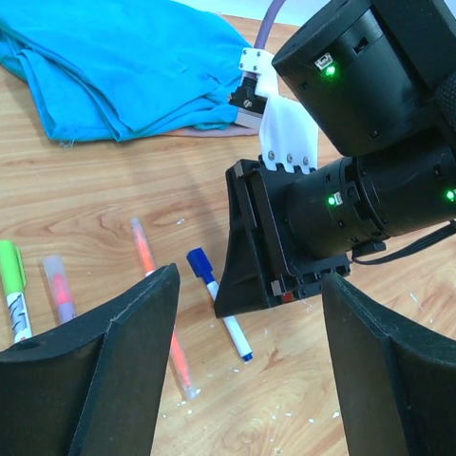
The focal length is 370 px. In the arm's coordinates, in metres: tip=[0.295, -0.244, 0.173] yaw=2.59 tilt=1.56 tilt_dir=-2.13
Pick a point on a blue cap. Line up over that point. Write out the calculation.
Blue cap: pixel (198, 258)
Spot straight below the gripper: (154, 383)
Error right in the picture ≈ 0.015 m
Error up in the picture ≈ 0.103 m
Picture right, in the arm's axes = (cos(yaw), sin(yaw)) = (cos(2.59), sin(2.59)) = (-0.852, 0.524)
Picture up, in the arm's axes = (-sin(yaw), cos(yaw)) = (-0.524, -0.852)
Move = error right · picture right + error up · picture up = 0.015 · (-0.852, 0.524) + 0.103 · (-0.524, -0.852) = (-0.067, -0.080) m
New position = tip + move = (0.295, -0.244) + (-0.067, -0.080) = (0.228, -0.324) m
Length of the move = √((-0.067)² + (-0.080)²) = 0.104 m
Lined up already (within 0.02 m)? 0.104 ≥ 0.02, so no
